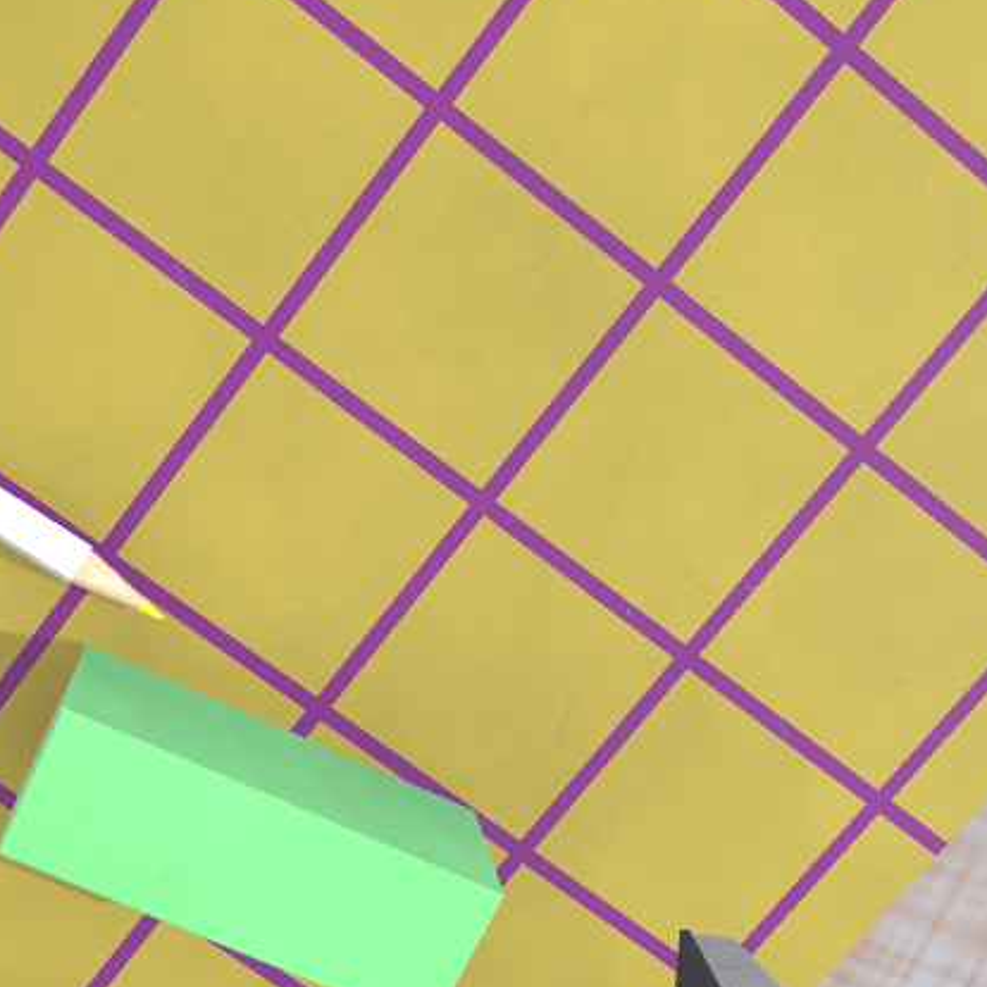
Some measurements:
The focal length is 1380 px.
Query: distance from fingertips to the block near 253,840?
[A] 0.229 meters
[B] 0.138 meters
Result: [B] 0.138 meters
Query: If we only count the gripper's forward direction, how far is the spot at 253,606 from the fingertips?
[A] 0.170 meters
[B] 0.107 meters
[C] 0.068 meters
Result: [A] 0.170 meters
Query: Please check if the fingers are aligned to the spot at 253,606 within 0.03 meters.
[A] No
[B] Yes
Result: [B] Yes
